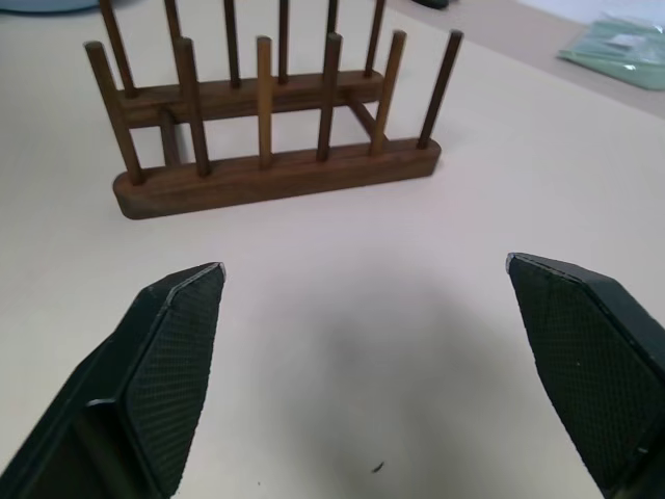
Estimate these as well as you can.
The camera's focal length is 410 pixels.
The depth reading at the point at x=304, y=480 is 5.7 in.
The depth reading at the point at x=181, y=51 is 7.3 in.
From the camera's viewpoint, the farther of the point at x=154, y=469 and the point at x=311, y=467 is the point at x=311, y=467.
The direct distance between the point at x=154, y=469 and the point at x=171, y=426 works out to 0.3 in.
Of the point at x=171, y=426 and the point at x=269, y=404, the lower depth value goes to the point at x=171, y=426.
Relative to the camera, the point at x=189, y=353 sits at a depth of 3.1 in.
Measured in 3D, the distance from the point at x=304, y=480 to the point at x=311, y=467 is 0.2 in.
